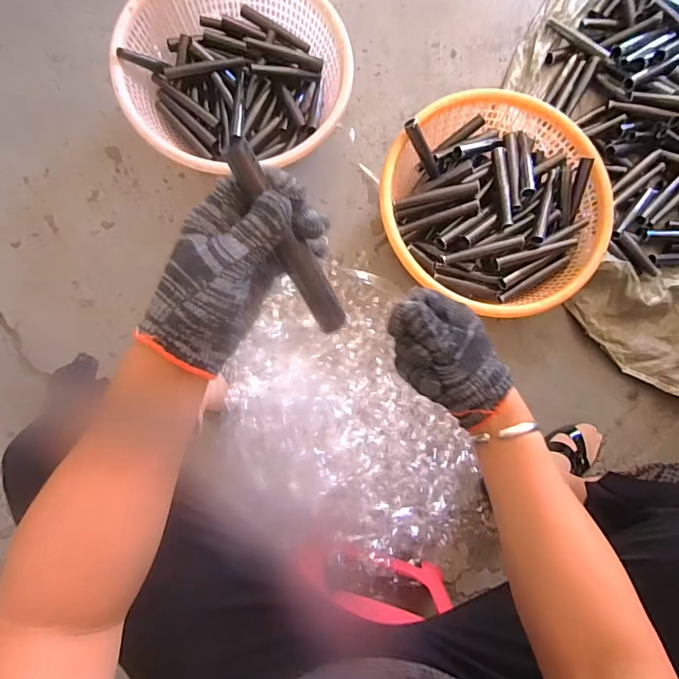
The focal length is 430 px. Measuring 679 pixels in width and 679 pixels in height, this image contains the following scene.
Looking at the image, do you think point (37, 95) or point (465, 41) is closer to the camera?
point (37, 95)

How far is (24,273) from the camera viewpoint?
2.611 ft

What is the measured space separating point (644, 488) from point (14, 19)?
1.320m

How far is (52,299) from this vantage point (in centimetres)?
79.0

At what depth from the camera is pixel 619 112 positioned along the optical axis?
0.864 metres

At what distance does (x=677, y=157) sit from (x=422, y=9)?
61.0 centimetres

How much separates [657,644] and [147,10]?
1071 mm

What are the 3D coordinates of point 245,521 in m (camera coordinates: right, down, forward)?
(-0.152, 0.293, 0.693)

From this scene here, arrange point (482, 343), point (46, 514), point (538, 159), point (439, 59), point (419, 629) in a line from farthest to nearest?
point (439, 59)
point (538, 159)
point (419, 629)
point (482, 343)
point (46, 514)

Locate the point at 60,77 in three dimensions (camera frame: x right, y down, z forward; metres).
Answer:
(-0.549, -0.515, 0.845)

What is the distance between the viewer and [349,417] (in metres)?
0.704

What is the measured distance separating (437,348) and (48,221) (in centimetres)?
81.1

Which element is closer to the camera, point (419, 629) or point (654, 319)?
point (419, 629)

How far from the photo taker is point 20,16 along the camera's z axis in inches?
33.39

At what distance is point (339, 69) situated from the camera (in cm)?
78.2

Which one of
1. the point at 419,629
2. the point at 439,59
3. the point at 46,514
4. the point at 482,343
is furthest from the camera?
the point at 439,59

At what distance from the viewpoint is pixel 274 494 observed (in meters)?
0.691

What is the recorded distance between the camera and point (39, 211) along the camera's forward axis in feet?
2.654

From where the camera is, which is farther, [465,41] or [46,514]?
[465,41]

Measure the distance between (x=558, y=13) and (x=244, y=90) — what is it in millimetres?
688

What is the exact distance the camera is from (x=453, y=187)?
0.764m

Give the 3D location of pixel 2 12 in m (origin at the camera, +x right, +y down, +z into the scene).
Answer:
(-0.665, -0.646, 0.847)

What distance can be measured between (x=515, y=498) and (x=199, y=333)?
0.276m
